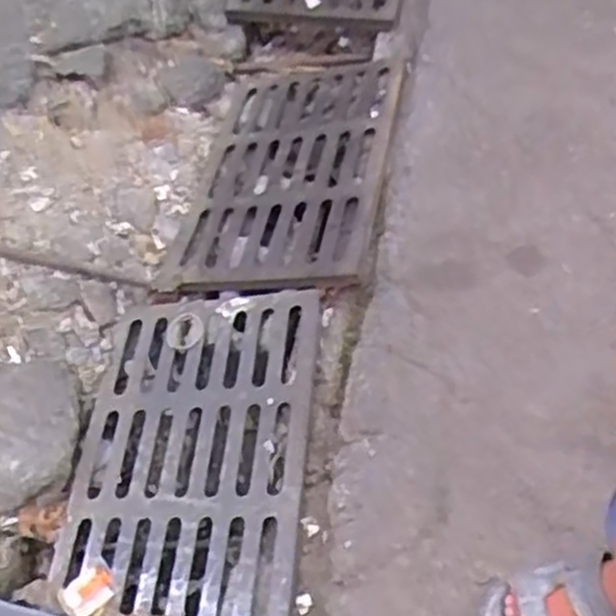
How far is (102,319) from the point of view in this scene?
1553 millimetres

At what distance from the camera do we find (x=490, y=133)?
1579 mm

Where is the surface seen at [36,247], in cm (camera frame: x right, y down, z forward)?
(-54.5, -12.1, 159.6)

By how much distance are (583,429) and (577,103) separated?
869 millimetres

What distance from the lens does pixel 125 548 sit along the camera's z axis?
4.086 feet

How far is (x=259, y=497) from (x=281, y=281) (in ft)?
1.372

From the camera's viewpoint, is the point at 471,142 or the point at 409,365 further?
the point at 471,142

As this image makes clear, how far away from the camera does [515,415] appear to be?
4.125 ft

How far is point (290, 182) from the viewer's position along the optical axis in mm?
1710

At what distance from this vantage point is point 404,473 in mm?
1212

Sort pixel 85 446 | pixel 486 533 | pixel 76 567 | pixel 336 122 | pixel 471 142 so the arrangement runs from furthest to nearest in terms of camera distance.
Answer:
pixel 336 122
pixel 471 142
pixel 85 446
pixel 76 567
pixel 486 533

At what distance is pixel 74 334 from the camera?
4.912 feet

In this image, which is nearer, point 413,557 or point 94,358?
point 413,557

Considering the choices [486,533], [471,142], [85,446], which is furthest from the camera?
[471,142]

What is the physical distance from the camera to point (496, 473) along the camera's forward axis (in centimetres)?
119.9

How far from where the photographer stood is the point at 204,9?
2124mm

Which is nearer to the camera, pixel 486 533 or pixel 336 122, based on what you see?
pixel 486 533

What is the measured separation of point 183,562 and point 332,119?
1042 millimetres

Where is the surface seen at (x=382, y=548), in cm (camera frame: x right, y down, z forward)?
(10.7, 34.6, 115.1)

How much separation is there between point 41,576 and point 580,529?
847 mm

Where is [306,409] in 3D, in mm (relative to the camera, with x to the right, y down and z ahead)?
(-2, 171, 1346)

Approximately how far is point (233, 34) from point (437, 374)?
125.1 cm

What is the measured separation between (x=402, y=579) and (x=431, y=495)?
0.134m
